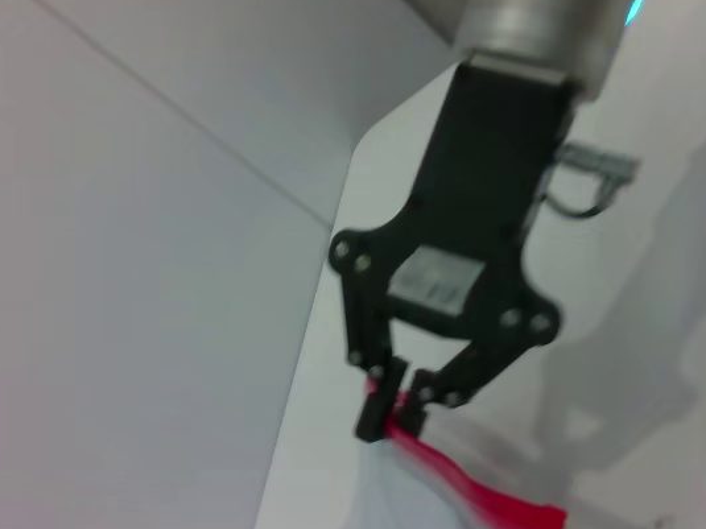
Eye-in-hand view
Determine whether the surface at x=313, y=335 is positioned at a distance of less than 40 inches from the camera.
yes
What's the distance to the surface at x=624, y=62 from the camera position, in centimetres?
approximately 53.8 centimetres
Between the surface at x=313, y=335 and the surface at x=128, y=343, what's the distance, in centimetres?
approximately 17.4 centimetres
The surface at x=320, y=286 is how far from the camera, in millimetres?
approximately 706 millimetres
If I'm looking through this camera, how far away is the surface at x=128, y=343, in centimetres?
approximately 53.7 centimetres
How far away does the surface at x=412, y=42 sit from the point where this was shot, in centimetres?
approximately 88.2 centimetres
